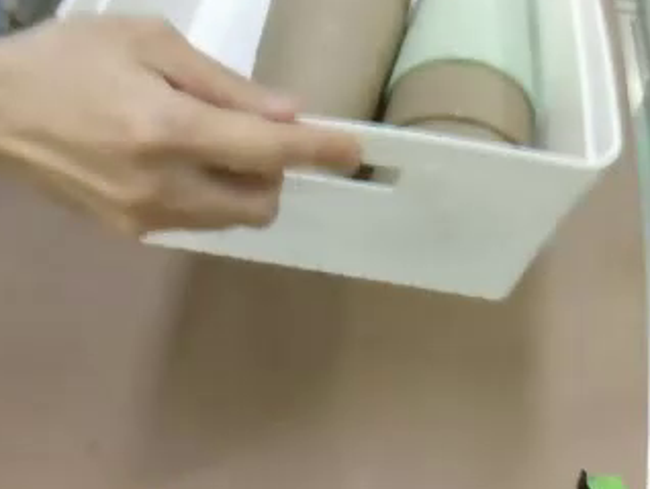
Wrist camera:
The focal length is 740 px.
Query: Camera distance of the spot at pixel (256,318)?
[1] 0.40 metres
[2] 0.57 metres
Result: [2]
Query: what's the real distance the spot at pixel (295,363) to the spot at pixel (90,64)
[1] 0.08 metres
[2] 0.70 metres
[3] 0.34 metres
[4] 0.16 metres
Result: [3]
Query: Depth to the spot at pixel (448,442), please.
[1] 0.52 metres
[2] 0.73 metres
[3] 1.02 metres
Result: [1]
Query: I'd like the distance from the camera to the spot at pixel (295,363).
[1] 0.55 metres
[2] 0.86 metres
Result: [1]
Query: Next: depth of the spot at pixel (191,19) minus depth of the spot at pixel (352,97).
[1] 0.16 metres
[2] 0.11 metres
Result: [2]
